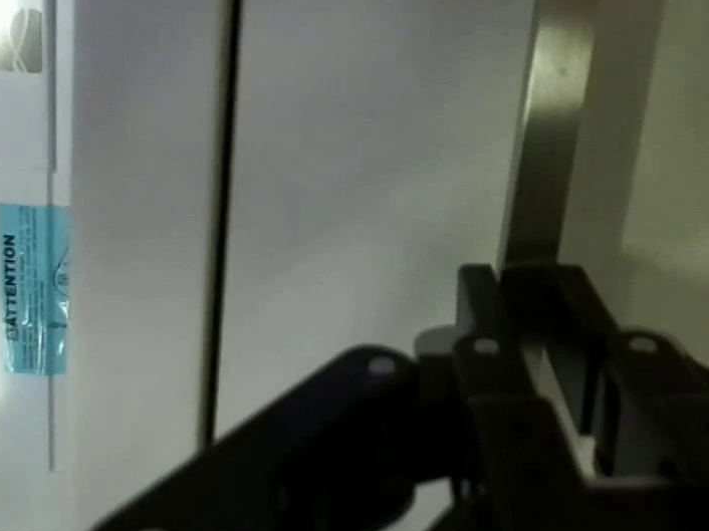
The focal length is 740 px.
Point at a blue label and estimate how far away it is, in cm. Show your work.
Location: (33, 223)
Edge pixels: (32, 205), (34, 373)
Size in the image = sqrt((34 - 32)**2 + (373 - 205)**2) = 168 px
Real size ~ 9.1 cm
Depth = focal length * real size / size in the image = 740 * 9.1 / 168 = 40.1 cm
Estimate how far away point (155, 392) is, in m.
0.197
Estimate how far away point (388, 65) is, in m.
0.182
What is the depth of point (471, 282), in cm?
15.8
